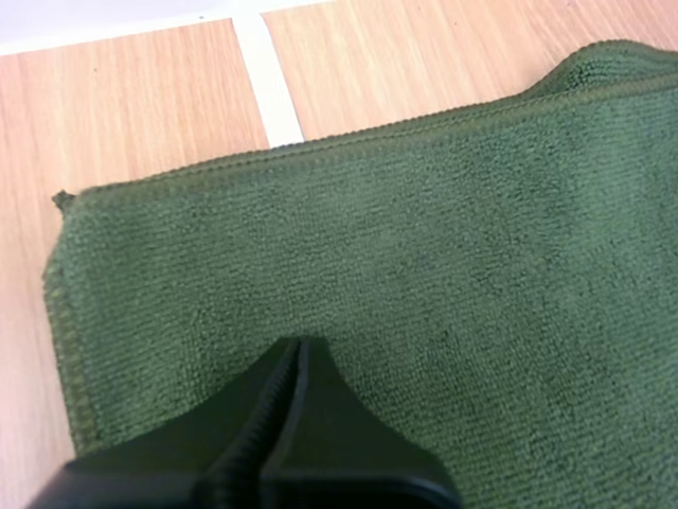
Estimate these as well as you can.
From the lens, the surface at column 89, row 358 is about 4.7in away.
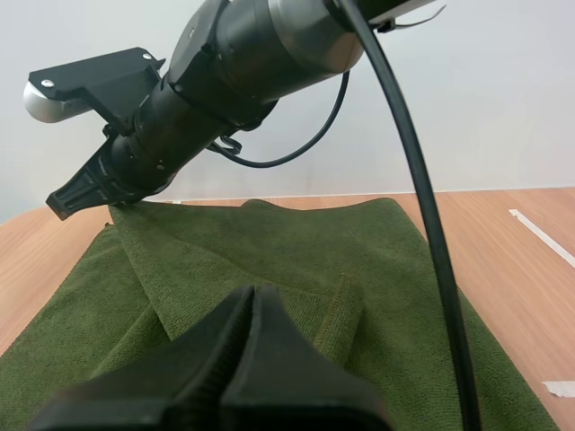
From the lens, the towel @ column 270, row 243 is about 15.0in away.
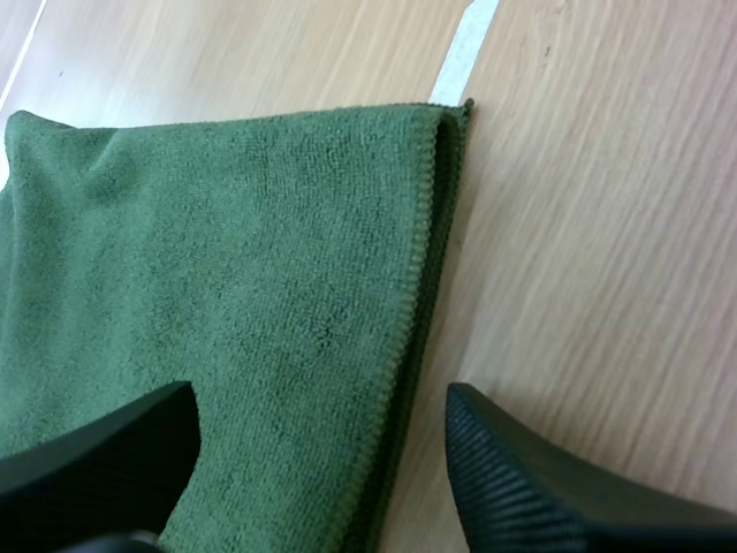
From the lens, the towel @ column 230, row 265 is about 6.7in away.
